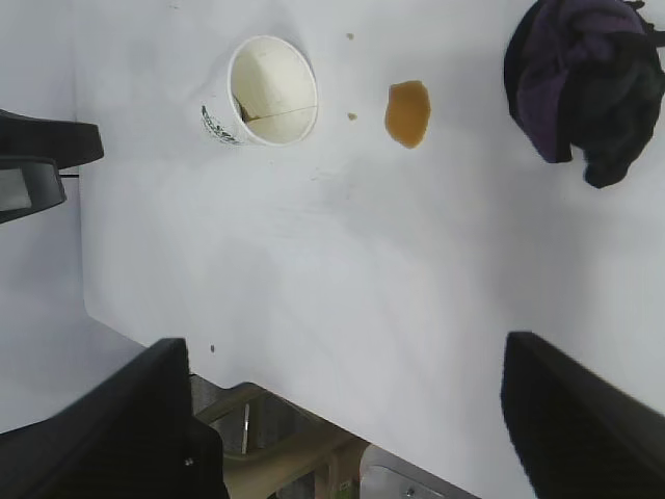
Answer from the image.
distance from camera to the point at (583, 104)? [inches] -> 10.4 in
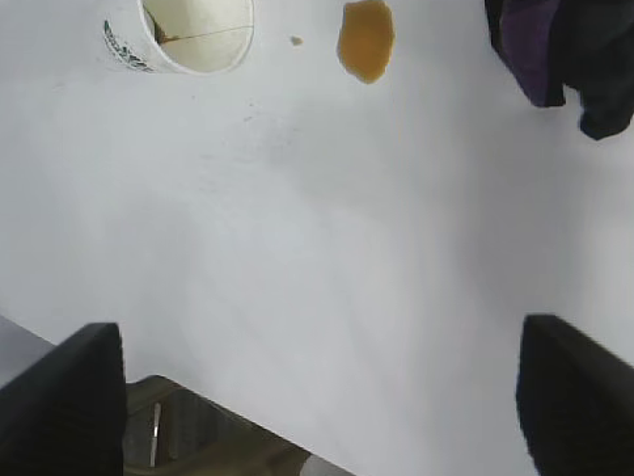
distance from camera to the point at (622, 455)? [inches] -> 3.5 in
